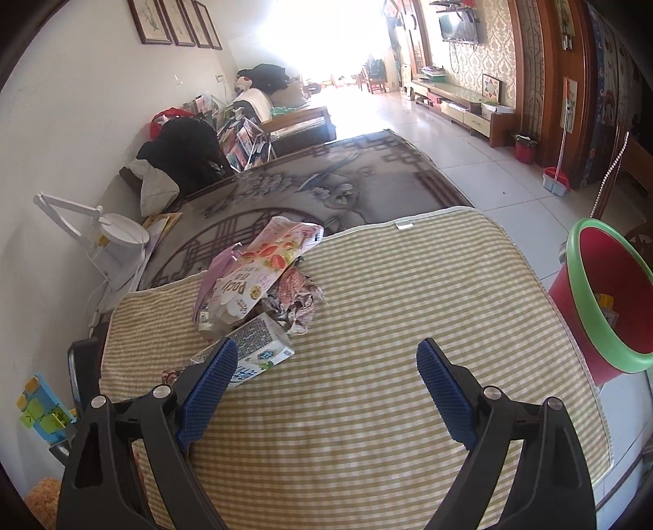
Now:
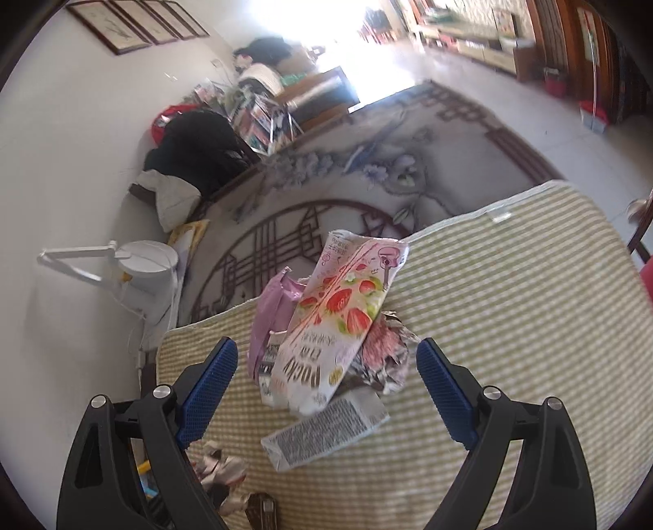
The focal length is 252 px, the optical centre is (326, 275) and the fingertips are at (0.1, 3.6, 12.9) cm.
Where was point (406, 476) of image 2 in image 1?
[304, 407]
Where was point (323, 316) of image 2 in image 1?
[256, 259]
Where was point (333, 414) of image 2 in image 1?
[249, 329]
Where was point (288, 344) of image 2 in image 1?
[228, 277]
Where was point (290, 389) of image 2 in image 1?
[223, 296]
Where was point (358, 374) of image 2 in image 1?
[273, 308]
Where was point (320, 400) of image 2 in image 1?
[242, 307]
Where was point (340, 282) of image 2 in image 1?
[271, 243]
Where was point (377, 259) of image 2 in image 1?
[299, 232]
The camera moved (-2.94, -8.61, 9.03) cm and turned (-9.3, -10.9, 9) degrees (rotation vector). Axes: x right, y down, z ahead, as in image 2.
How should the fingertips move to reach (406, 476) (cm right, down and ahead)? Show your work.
Same point in image 1: (304, 407)
Lens distortion: too large to triangulate
Depth: about 16.7 cm
Right of the camera: about 7.3 cm
Down from the camera: about 18.5 cm
From the fingertips = (right, down, depth) - fingertips = (7.3, 18.5, 16.7) - (0.1, 3.6, 12.9) = (7.2, 14.9, 3.8) cm
Between the fingers? no
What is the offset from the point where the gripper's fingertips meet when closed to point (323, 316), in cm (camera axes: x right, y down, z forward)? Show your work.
Same point in image 1: (256, 259)
Lens distortion: small
With the camera's turn undone = (256, 259) rotated by (9.3, 10.9, -9) degrees = (300, 226)
Shift in y = 226 - 316 = -90 px
Pixels from centre = 226 - 275 = -49 px
Depth = (focal length * move down - pixels from centre * move ahead) / shift = (252 * (-8.61) - (-49) * 9.03) / (-90) = (-2169.72 - (-442.47)) / (-90) = -1727.25 / (-90) = 19.2 cm
Right of the camera = (x - centre x) * depth / focal length = (323 - 326) * 19.2 / 252 = -0.2 cm
Down from the camera = (y - centre y) * depth / focal length = (316 - 275) * 19.2 / 252 = 3.1 cm
From the fingertips = (right, down, depth) - fingertips = (-0.2, 3.1, 19.2) - (0.1, 3.6, 12.9) = (-0.3, -0.5, 6.3) cm
Between the fingers? no
